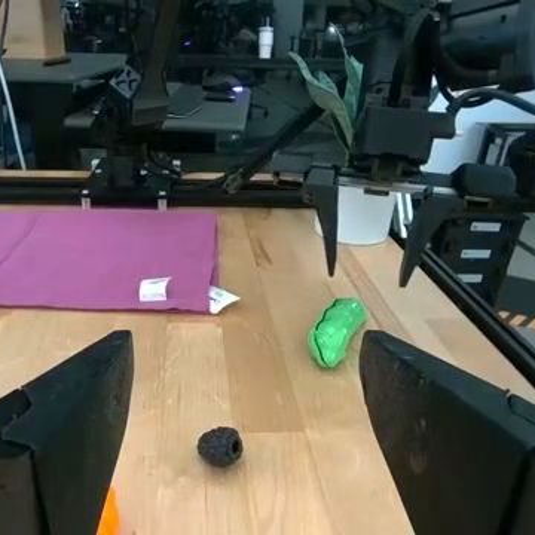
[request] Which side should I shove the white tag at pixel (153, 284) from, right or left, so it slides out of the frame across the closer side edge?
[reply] Right
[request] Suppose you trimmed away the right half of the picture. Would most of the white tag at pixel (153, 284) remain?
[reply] Yes
